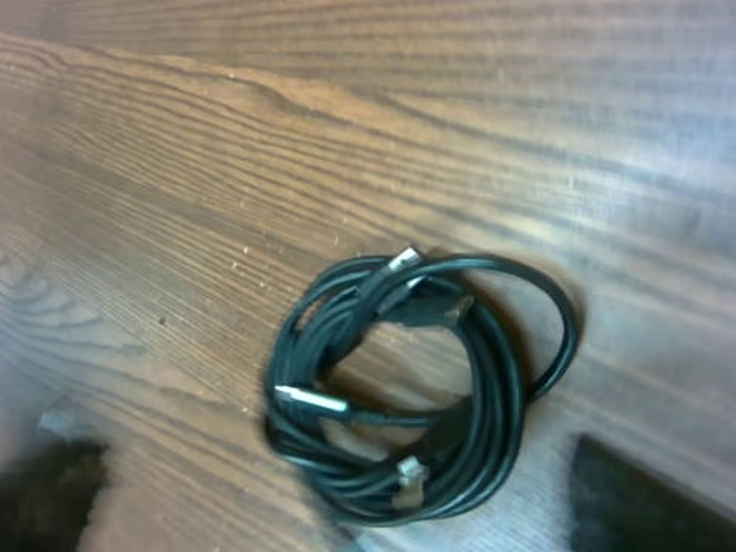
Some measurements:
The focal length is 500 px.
- So how far away from us is the surface at <552, 528> in this picture?
- approx. 17.7 cm
- Determine whether the surface at <221, 163> or the surface at <120, 298> is closer to the camera.
- the surface at <221, 163>
- Given 60 cm, is the surface at <221, 404> nearer the camera than that?
- yes
- Please give distance of the surface at <221, 163> from the surface at <411, 206>.
- approx. 11.0 cm
- Depth estimate for the surface at <683, 166>, please.
- approx. 15.6 cm
- The surface at <32, 160> vs the surface at <411, 206>, which is nearer the lens?
- the surface at <411, 206>
- Can you estimate how far the surface at <32, 160> is from the surface at <552, 528>?
- approx. 39.3 cm
